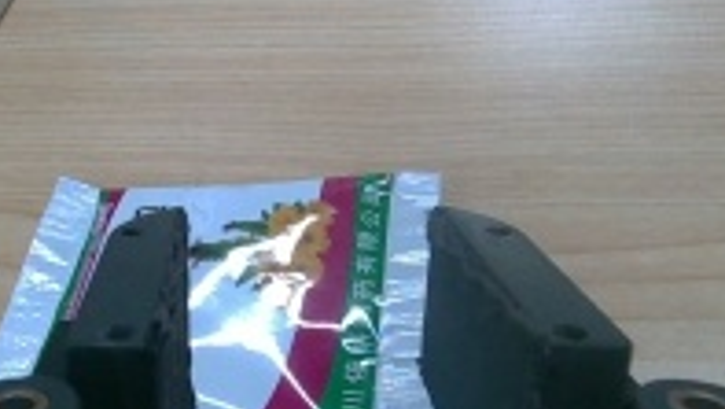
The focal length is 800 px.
- So how far away from us is the flat foil sachet at pixel (274, 340) in this picture (metres)?
- 0.140 m
- i need the depth for point (34, 93)
Use metres.
- 0.202 m
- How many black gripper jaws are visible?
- There are two black gripper jaws.
- Tell me the distance from the viewpoint to point (506, 163). Use metres.
- 0.174 m
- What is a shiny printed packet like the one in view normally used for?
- Holding and protecting a product
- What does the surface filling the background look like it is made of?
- Light wood-grain material
